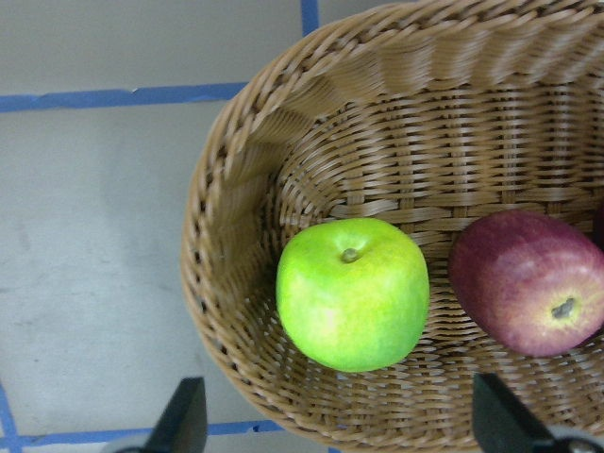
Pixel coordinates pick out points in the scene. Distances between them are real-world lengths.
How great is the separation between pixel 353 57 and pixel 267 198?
103mm

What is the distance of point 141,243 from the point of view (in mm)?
284

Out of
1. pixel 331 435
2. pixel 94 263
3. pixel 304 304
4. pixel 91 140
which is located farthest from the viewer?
pixel 94 263

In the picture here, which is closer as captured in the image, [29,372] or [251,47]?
[251,47]

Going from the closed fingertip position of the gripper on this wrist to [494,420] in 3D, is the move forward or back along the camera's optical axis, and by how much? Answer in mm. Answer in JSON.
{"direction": "back", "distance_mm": 32}

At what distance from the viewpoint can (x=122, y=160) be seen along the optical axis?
271mm

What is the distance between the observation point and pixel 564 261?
218mm

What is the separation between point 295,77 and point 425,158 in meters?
0.11

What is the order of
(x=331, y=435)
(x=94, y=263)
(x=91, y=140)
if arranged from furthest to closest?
(x=94, y=263)
(x=91, y=140)
(x=331, y=435)

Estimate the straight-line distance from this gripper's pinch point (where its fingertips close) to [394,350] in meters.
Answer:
0.06

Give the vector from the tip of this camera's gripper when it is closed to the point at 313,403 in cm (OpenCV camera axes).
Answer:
(-0.6, 4.5, 9.3)

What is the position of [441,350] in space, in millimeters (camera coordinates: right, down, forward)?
(92, 83, 294)

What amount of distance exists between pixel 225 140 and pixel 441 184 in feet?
0.47

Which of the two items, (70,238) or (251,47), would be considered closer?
(251,47)

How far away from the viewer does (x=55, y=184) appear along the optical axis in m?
0.27

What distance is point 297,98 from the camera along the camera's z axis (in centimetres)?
21.5

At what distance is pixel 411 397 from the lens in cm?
27.3

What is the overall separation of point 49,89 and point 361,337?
0.23m

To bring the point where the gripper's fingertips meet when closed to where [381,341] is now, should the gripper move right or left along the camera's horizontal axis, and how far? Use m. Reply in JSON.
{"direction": "right", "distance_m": 0.025}

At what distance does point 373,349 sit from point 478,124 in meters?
0.15

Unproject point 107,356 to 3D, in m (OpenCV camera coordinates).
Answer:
(-0.137, 0.090, 0.304)

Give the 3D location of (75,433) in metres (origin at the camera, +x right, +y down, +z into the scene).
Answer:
(-0.167, 0.152, 0.320)

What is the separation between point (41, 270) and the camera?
11.29 inches

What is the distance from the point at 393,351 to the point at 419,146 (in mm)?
124

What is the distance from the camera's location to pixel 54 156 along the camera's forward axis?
0.881 ft

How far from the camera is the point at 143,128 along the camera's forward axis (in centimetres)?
26.6

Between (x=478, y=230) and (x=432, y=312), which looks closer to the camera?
(x=478, y=230)
